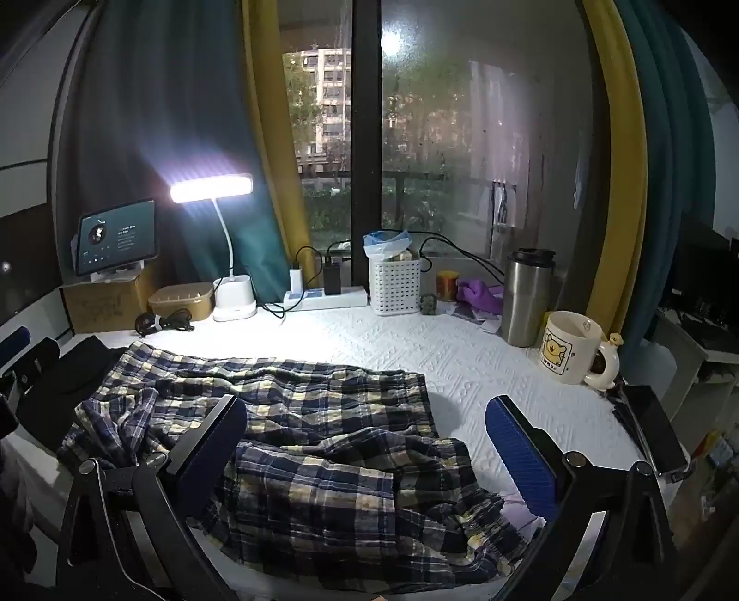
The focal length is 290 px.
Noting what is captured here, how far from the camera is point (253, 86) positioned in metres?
0.37

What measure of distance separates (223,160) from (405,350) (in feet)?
1.60

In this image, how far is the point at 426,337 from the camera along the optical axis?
19.72 inches

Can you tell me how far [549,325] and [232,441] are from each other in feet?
1.38

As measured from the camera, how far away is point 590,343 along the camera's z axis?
311 millimetres

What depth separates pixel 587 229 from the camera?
57.0cm

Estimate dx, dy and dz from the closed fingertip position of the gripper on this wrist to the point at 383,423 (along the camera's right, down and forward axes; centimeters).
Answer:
(1.5, 7.6, 15.2)

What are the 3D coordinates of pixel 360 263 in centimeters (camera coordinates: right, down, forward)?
(-1.9, -12.3, 67.4)

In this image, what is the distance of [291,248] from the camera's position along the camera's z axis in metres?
0.61

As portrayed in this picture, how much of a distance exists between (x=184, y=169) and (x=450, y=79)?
65.1 centimetres

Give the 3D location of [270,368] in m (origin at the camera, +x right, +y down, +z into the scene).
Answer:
(-0.133, 0.073, 0.369)

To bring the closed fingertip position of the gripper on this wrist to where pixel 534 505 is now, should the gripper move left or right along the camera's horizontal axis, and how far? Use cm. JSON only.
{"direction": "right", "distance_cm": 5.3}

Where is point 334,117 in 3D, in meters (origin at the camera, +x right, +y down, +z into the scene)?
(-0.084, -0.489, 0.576)

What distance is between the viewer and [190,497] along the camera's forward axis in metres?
0.06

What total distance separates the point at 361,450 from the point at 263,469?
8.4 centimetres

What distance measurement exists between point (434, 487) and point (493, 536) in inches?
2.49

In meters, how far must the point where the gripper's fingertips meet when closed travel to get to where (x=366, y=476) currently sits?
0.13

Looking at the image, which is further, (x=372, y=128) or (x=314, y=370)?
(x=372, y=128)

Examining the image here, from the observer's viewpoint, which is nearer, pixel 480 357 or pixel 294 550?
pixel 294 550

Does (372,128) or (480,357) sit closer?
(480,357)

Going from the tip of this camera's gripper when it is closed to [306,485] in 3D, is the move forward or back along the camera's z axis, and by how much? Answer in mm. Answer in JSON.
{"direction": "forward", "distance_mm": 61}

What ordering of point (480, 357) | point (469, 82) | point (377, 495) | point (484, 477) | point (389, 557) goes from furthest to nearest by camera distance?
point (469, 82) > point (480, 357) > point (484, 477) > point (377, 495) > point (389, 557)

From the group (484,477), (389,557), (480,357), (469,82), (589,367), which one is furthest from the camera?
(469,82)

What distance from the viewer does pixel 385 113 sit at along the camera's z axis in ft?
1.77

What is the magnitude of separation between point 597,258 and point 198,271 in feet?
3.35

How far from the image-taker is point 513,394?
342 millimetres

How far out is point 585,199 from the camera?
55.2cm
